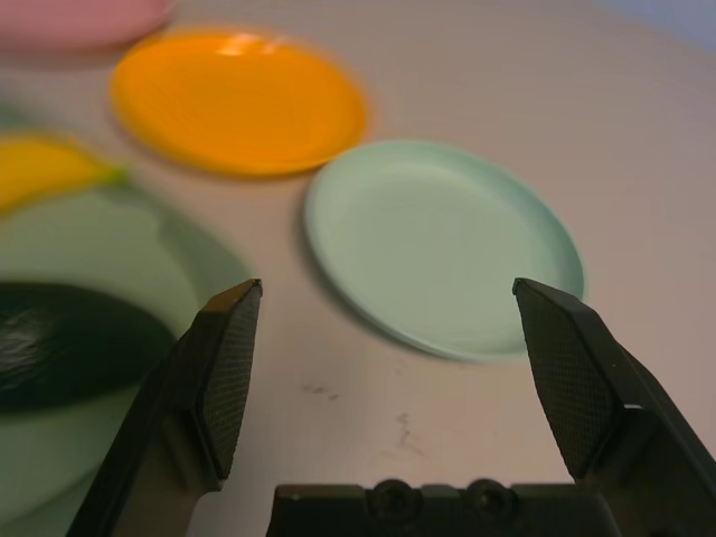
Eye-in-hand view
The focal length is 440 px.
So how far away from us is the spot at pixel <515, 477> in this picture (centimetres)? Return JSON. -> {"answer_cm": 22.1}
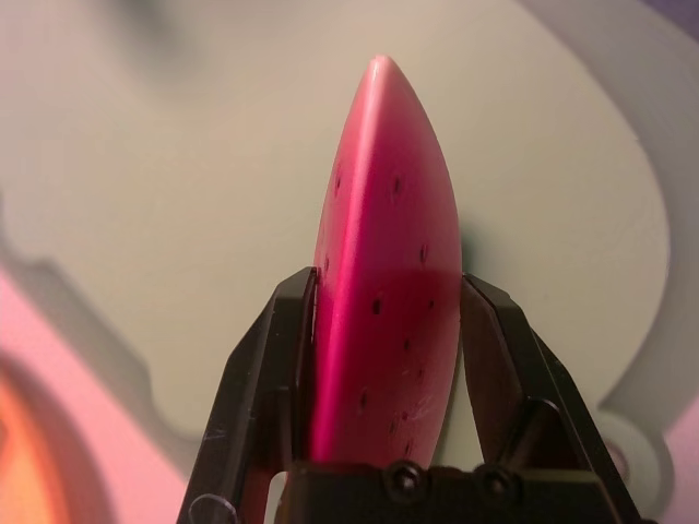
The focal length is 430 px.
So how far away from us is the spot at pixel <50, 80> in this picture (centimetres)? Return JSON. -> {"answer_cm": 18.5}
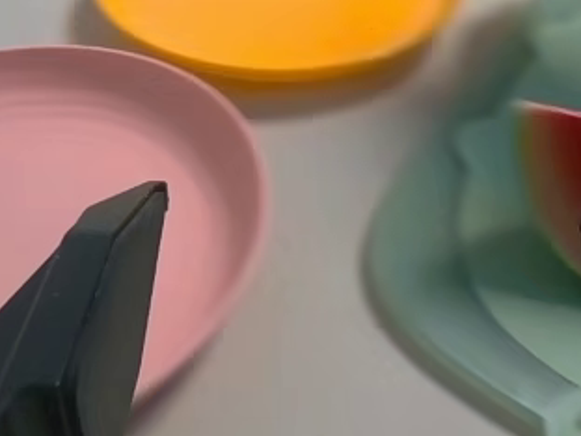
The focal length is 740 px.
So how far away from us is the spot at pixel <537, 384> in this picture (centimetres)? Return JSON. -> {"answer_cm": 22.4}
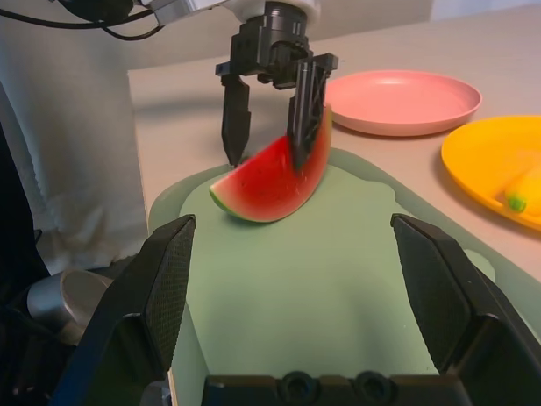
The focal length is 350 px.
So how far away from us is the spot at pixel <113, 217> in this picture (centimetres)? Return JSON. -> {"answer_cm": 107.8}
